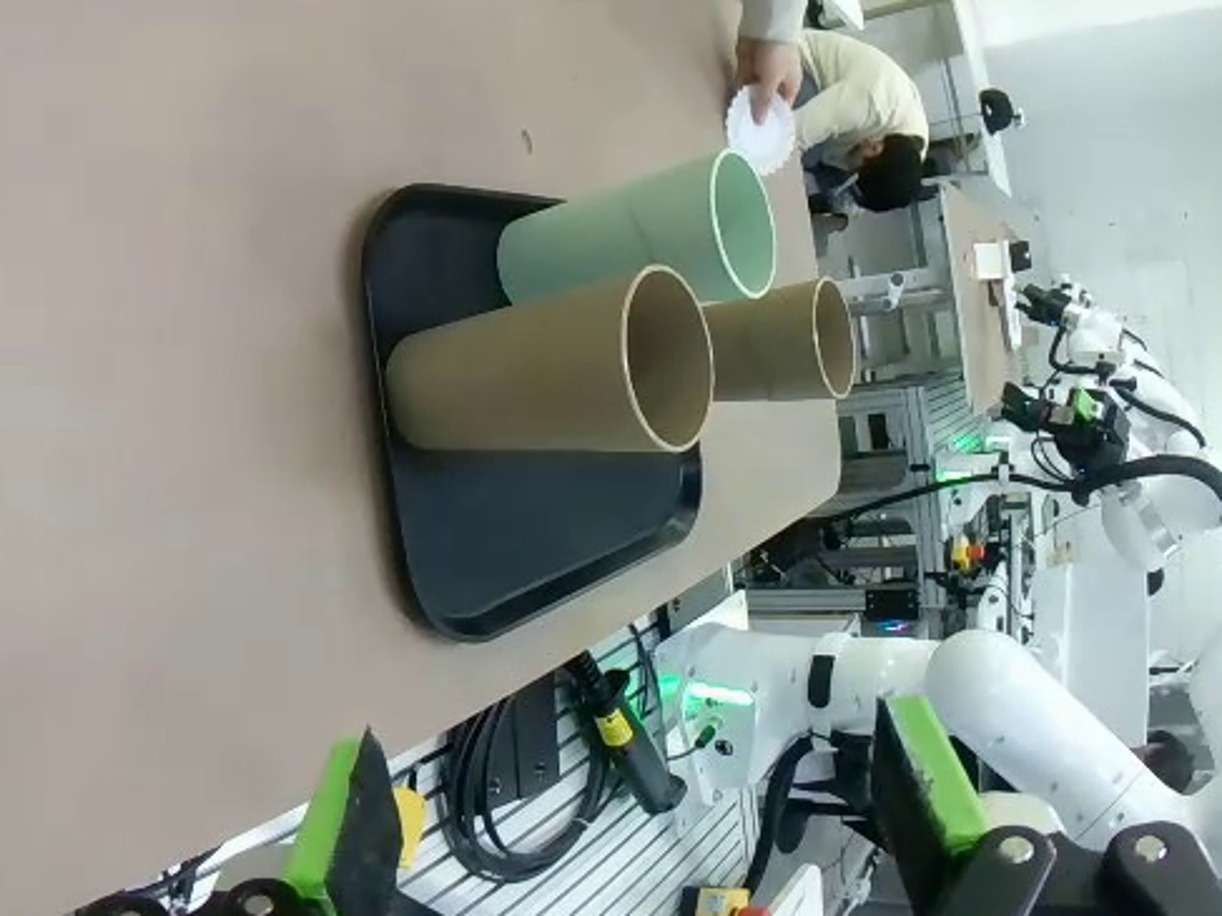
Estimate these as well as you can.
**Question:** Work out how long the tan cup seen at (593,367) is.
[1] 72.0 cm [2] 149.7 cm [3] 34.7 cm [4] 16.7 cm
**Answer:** [4] 16.7 cm

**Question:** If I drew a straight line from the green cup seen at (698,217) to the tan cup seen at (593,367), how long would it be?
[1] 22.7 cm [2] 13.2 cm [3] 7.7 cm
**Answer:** [2] 13.2 cm

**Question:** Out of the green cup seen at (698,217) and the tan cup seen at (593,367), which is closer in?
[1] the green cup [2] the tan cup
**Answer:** [2] the tan cup

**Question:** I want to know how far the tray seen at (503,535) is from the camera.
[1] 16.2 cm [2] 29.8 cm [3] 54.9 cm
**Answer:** [3] 54.9 cm

